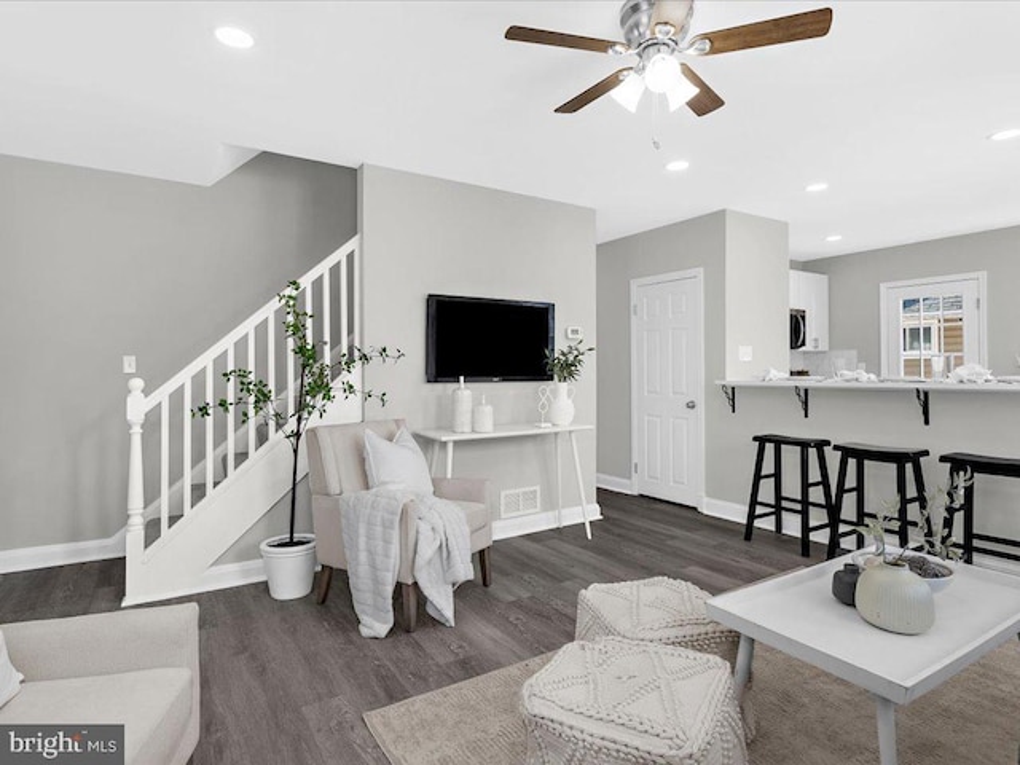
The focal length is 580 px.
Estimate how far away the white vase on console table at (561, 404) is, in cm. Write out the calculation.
Endpoints: (562, 381), (561, 426)
Real span ≈ 32.7 cm
Span in the image = √((562 - 561)² + (426 - 381)²) = 45 px
Distance from the camera = focal length × real span / span in the image = 580 × 32.7 / 45 = 421.5 cm
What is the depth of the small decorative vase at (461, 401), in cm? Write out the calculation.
Endpoints: (463, 376), (461, 433)
Real span ≈ 37.2 cm
Span in the image = √((463 - 461)² + (433 - 376)²) = 57 px
Distance from the camera = focal length × real span / span in the image = 580 × 37.2 / 57 = 378.5 cm
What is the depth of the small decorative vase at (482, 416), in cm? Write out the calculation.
Endpoints: (484, 394), (483, 433)
Real span ≈ 26.1 cm
Span in the image = √((484 - 483)² + (433 - 394)²) = 39 px
Distance from the camera = focal length × real span / span in the image = 580 × 26.1 / 39 = 388.2 cm
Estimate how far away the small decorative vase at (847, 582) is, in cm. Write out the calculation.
Endpoints: (849, 562), (843, 605)
Real span ≈ 13.7 cm
Span in the image = √((849 - 843)² + (605 - 562)²) = 43 px
Distance from the camera = focal length × real span / span in the image = 580 × 13.7 / 43 = 184.8 cm
